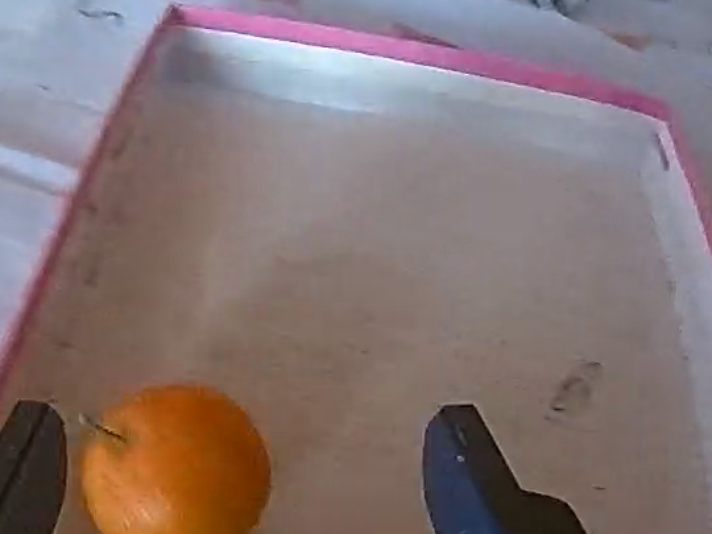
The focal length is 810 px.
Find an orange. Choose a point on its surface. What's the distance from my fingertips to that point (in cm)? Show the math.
Where the fingertips would meet: pixel (239, 414), depth ≈ 13.1 cm
Orange: pixel (178, 467), depth ≈ 15.0 cm
Forward = object depth - fingertip depth = 15.0 - 13.1 = 1.9 cm
Right of the fingertips ≈ -1.2 cm
Down from the fingertips ≈ 1.6 cm
Straight-line distance = √(forward² + right² + down²) = √(1.9² + (-1.2)² + 1.6²) = 2.8 cm
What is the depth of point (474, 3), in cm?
33.0
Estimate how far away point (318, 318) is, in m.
0.222
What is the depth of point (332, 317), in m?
0.223
